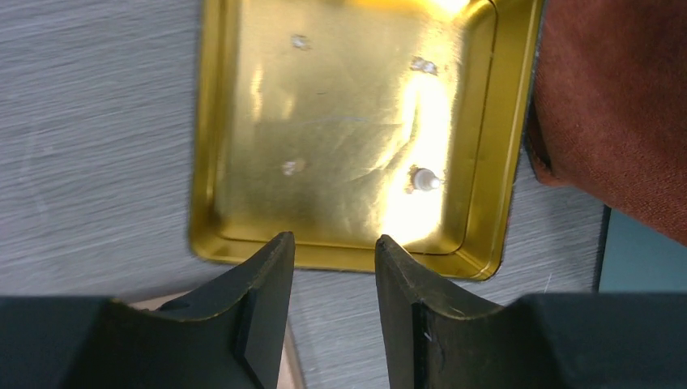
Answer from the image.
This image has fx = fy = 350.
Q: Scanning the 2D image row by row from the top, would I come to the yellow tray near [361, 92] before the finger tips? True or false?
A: True
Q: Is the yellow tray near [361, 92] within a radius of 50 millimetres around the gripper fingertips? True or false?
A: False
